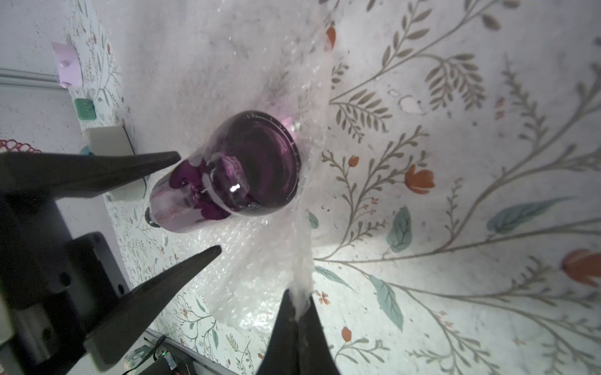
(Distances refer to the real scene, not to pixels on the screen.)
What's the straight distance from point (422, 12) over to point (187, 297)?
approximately 40.1 cm
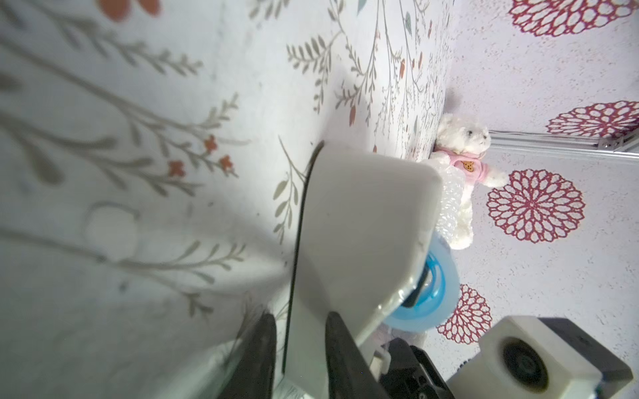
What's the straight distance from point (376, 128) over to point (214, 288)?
approximately 14.7 cm
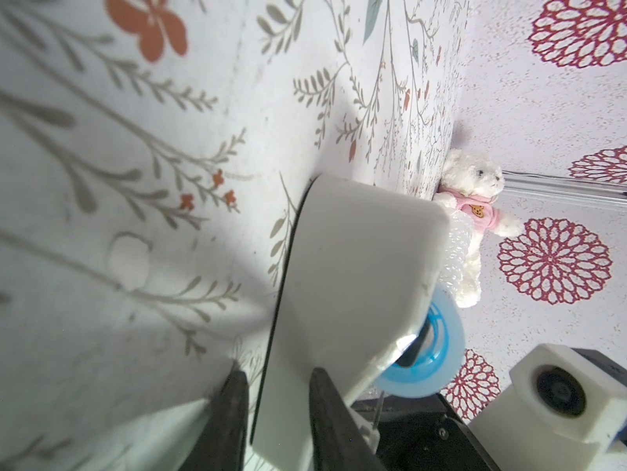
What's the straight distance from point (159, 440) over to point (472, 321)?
approximately 88.0 cm
